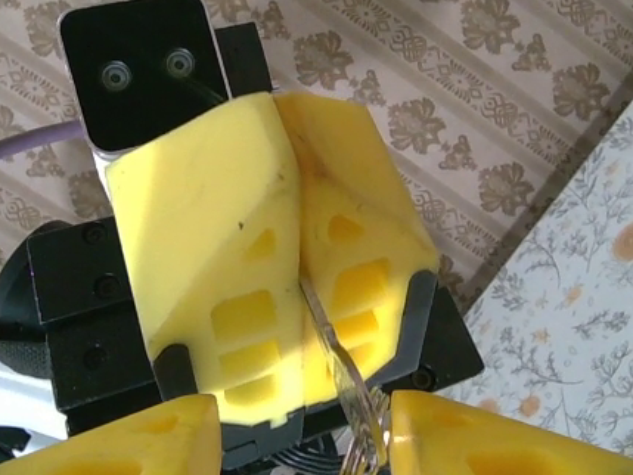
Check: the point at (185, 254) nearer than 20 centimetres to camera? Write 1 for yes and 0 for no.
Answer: 1
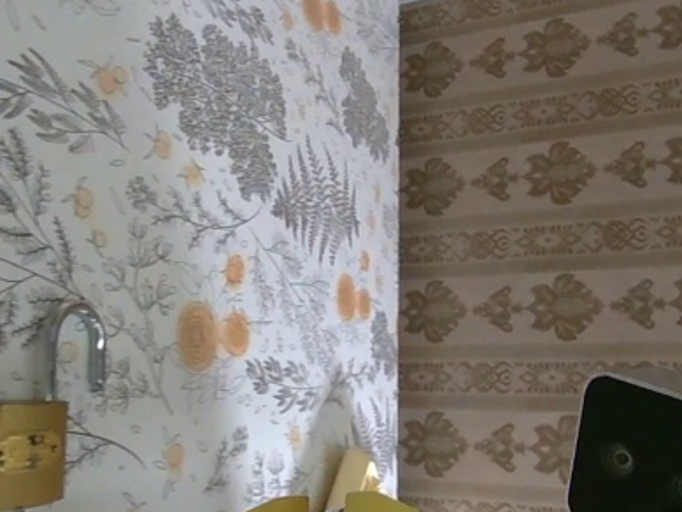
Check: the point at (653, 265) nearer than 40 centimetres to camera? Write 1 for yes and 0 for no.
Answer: 0
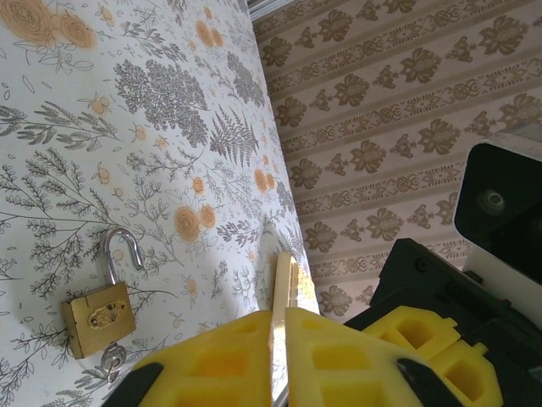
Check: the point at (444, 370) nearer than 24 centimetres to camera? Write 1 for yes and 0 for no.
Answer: 1
